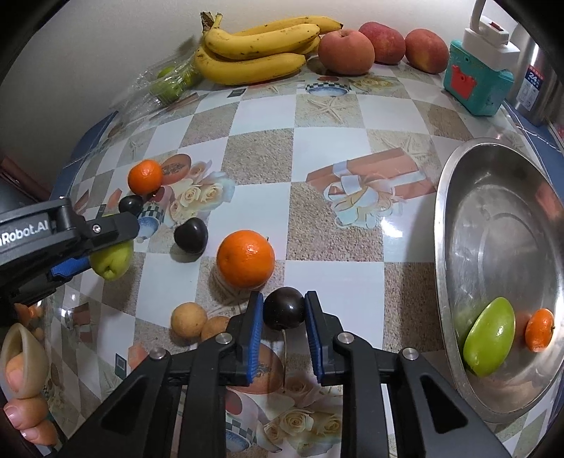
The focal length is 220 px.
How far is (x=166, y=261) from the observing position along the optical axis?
0.17m

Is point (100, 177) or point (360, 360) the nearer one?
point (360, 360)

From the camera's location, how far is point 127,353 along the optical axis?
5.70 inches

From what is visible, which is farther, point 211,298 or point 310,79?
point 310,79

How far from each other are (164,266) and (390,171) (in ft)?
0.67

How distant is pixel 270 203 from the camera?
16.3 cm

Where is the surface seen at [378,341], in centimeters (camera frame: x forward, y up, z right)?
(11.6, -6.2, 6.2)

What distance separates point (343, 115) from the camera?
178mm

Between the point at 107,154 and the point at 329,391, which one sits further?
the point at 107,154

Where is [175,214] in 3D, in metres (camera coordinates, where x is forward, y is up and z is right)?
(0.182, 0.026, -0.097)

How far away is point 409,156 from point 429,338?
14.4 centimetres

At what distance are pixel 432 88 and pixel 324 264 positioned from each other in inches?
11.15

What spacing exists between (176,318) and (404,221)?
0.17 m

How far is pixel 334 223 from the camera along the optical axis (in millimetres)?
147

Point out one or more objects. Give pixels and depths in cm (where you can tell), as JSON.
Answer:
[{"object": "tangerine", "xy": [539, 329]}, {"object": "green mango", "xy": [490, 336]}, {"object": "steel bowl", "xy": [458, 197], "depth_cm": 12.1}, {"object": "dark plum", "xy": [284, 308], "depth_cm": 11.3}]

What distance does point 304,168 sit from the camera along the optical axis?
6.54 inches

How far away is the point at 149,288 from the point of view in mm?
163

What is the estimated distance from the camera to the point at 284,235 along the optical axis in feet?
0.50
